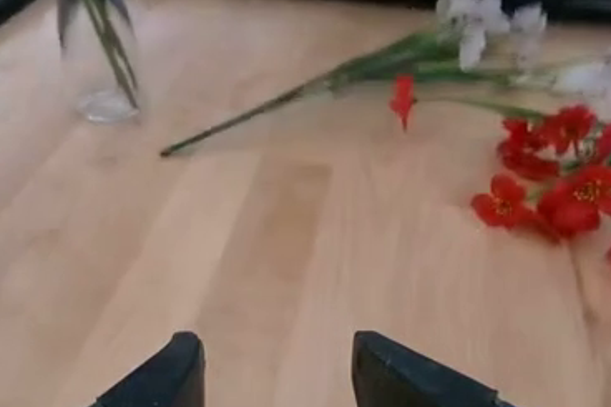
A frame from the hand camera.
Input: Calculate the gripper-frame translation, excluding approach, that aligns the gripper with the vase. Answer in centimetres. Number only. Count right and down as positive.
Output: [-10, -8]
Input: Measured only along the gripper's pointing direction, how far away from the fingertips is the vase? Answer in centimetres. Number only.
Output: 30
